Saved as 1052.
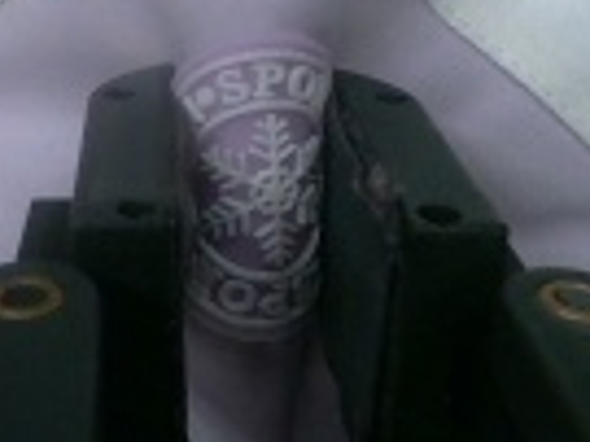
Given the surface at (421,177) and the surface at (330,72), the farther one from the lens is the surface at (330,72).
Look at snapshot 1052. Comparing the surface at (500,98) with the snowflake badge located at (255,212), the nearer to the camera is the snowflake badge located at (255,212).
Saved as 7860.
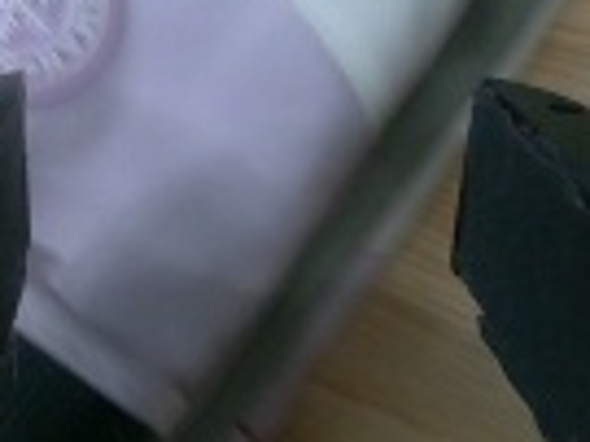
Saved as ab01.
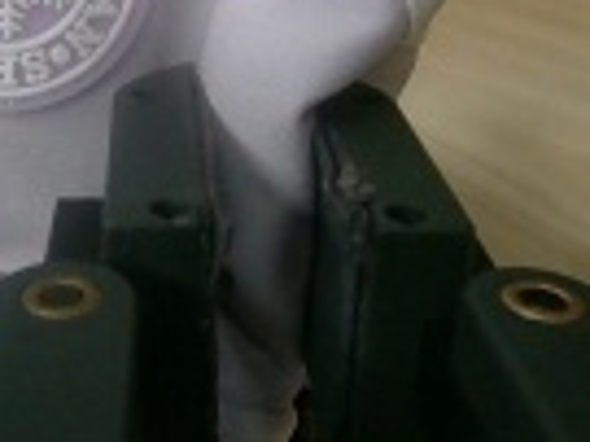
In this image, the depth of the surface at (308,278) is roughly 9.7 centimeters.
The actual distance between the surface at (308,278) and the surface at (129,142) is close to 2.3 centimeters.
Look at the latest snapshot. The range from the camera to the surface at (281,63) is 9.4 centimeters.
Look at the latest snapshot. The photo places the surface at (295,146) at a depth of 9.7 centimeters.
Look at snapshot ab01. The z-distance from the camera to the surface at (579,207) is 26.4 centimeters.
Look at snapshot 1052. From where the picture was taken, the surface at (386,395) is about 8.4 centimeters away.
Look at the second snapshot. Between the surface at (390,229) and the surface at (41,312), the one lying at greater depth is the surface at (390,229).
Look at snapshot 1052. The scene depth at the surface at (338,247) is 9.4 centimeters.
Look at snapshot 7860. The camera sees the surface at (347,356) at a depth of 17.7 centimeters.
